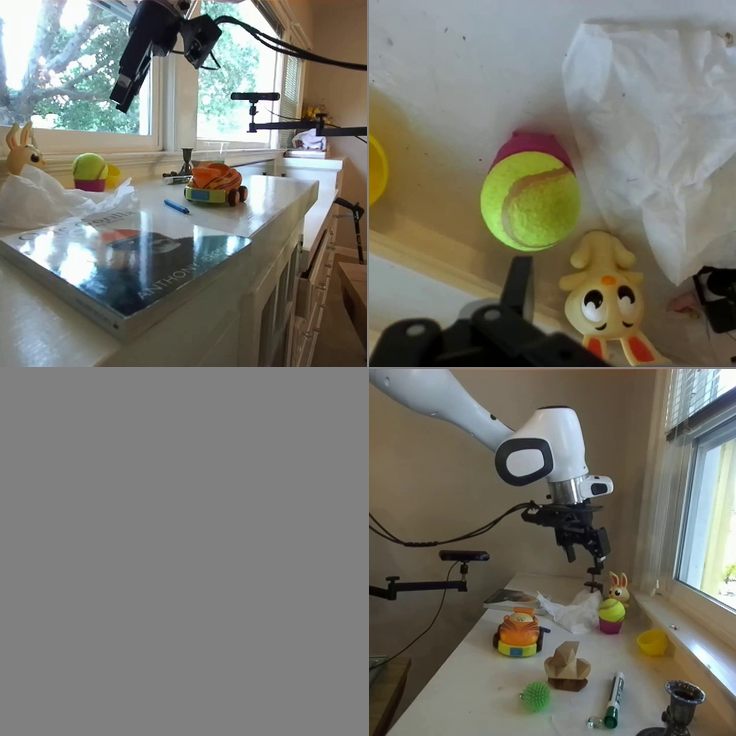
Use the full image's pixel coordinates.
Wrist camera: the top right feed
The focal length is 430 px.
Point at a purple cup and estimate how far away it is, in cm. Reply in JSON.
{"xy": [532, 142], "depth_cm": 28.0}
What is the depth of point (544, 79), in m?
0.274
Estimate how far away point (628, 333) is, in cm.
30.9
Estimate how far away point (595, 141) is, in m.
0.305
